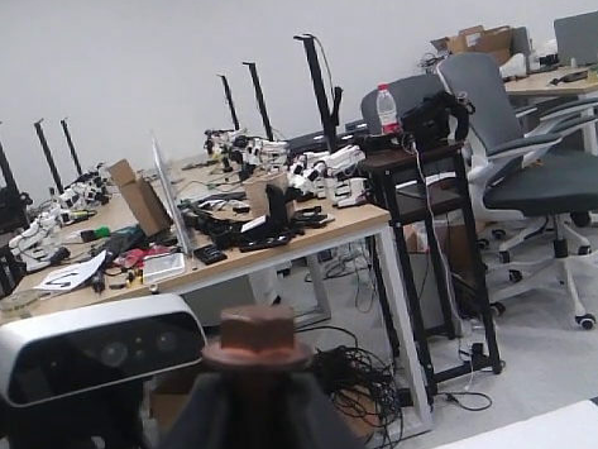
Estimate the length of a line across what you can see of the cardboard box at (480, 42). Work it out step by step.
Actual size ≈ 43.7 cm
Opposite edges: (443, 37), (510, 46)
Apparent size = √((510 − 443)² + (46 − 37)²) = 68 px
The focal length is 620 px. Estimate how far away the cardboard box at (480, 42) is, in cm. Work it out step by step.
Distance = focal length × actual size / apparent size = 620 × 43.7 / 68 = 398.4 cm
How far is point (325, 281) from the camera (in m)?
3.48
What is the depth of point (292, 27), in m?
4.08
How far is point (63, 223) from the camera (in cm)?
277.2
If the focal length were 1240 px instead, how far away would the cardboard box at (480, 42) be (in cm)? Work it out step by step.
Distance = focal length × actual size / apparent size = 1240 × 43.7 / 68 = 796.9 cm
